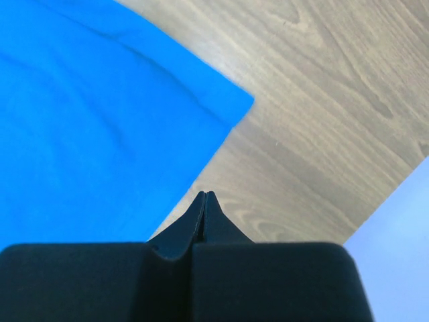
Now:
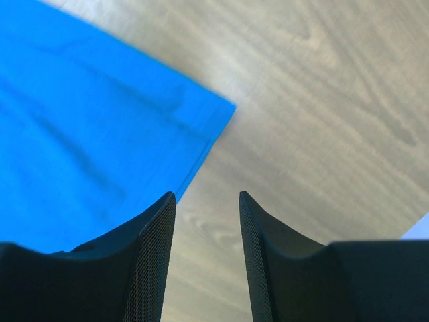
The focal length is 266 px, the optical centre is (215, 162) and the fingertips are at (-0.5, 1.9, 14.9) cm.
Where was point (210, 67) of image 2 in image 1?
[215, 47]
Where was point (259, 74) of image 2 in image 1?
[256, 53]
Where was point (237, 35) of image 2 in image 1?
[237, 19]
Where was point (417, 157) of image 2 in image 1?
[394, 128]
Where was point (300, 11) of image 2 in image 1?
out of view
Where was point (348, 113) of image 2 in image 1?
[333, 88]
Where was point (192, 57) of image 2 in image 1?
[199, 38]
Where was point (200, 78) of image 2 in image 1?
[208, 57]
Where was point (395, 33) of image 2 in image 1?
[372, 17]
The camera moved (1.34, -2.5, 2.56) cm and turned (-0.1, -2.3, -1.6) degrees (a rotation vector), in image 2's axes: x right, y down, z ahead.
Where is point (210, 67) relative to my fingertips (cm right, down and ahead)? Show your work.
In image 1: (215, 47)
Lens distortion: small
Corrected for the turn = (215, 47) rotated by (0.1, 2.3, 1.6) degrees = (229, 47)
Disparity in y = 47 - 67 = -20 px
Pixels from centre = 47 - 162 = -115 px
Depth = (focal length * move down - pixels from centre * move ahead) / disparity = (266 * (-2.5) - (-115) * 2.56) / (-20) = (-665 - (-294.4)) / (-20) = -370.6 / (-20) = 18.5 cm
Right of the camera = (x - centre x) * depth / focal length = (210 - 215) * 18.5 / 266 = -0.3 cm
Down from the camera = (y - centre y) * depth / focal length = (67 - 162) * 18.5 / 266 = -6.6 cm
Offset = (right, down, depth) - fingertips = (-0.3, -6.6, 18.5) - (-0.5, 1.9, 14.9) = (0.2, -8.5, 3.6) cm
Would closing now pinch that exact spot? no
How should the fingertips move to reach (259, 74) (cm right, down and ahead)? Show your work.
In image 1: (256, 53)
Lens distortion: small
Corrected for the turn = (256, 53) rotated by (0.1, 2.3, 1.6) degrees = (270, 53)
Disparity in y = 53 - 74 = -21 px
Pixels from centre = 53 - 162 = -109 px
Depth = (focal length * move down - pixels from centre * move ahead) / disparity = (266 * (-2.5) - (-109) * 2.56) / (-21) = (-665 - (-279.04)) / (-21) = -385.96 / (-21) = 18.4 cm
Right of the camera = (x - centre x) * depth / focal length = (259 - 215) * 18.4 / 266 = 3.0 cm
Down from the camera = (y - centre y) * depth / focal length = (74 - 162) * 18.4 / 266 = -6.1 cm
Offset = (right, down, depth) - fingertips = (3.0, -6.1, 18.4) - (-0.5, 1.9, 14.9) = (3.5, -8.0, 3.5) cm
Would closing now pinch that exact spot? no
